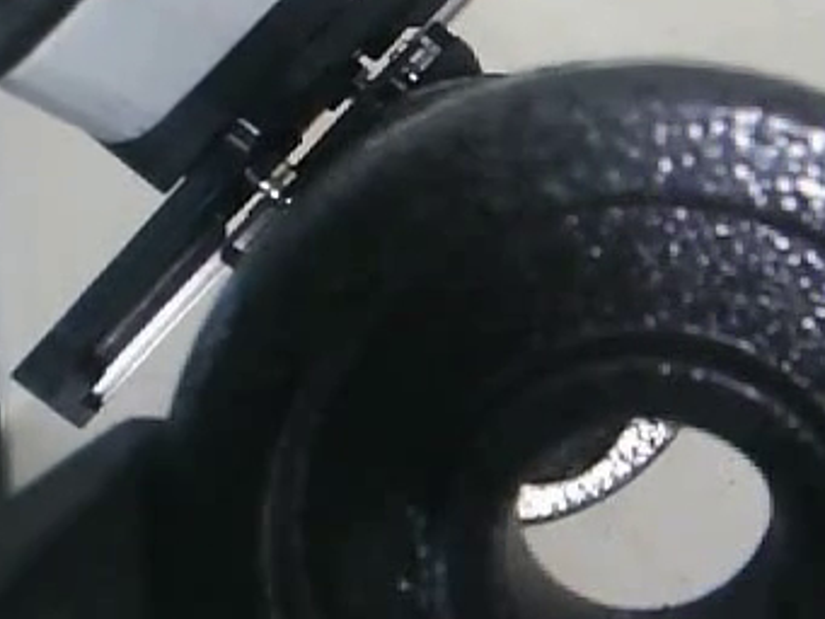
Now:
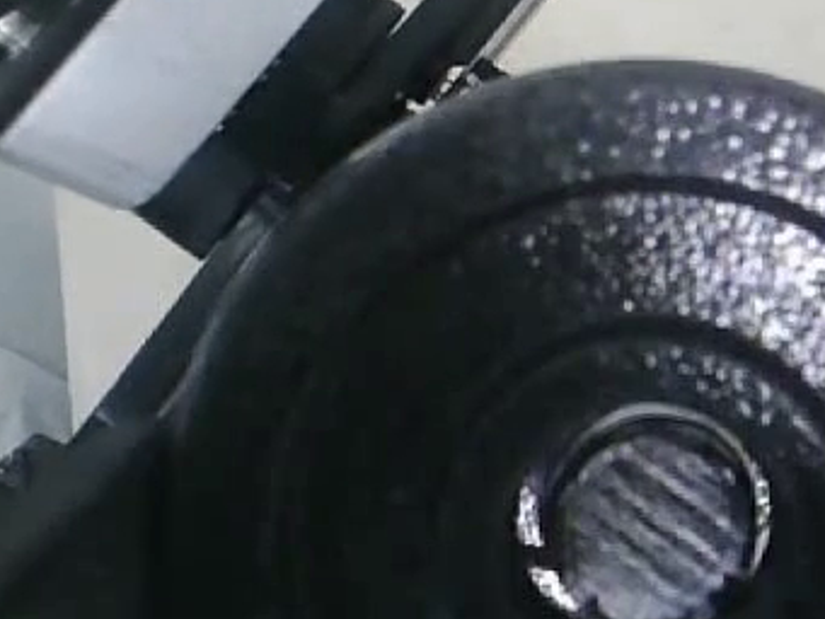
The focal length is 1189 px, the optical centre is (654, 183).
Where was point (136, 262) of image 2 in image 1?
[68, 215]
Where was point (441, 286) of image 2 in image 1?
moved
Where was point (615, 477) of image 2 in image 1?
moved
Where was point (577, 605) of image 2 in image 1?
moved
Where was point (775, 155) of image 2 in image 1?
moved
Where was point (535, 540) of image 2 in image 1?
moved
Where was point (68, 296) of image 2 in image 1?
out of view
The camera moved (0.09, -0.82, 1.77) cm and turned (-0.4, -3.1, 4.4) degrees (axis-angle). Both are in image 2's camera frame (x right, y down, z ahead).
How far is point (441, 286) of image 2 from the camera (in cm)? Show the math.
Same point in image 1: it moved, so can't triangulate
Estimated depth ≈ 9.8 cm
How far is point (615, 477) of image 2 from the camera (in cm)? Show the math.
Same point in image 1: it moved, so can't triangulate
Estimated depth ≈ 9.7 cm
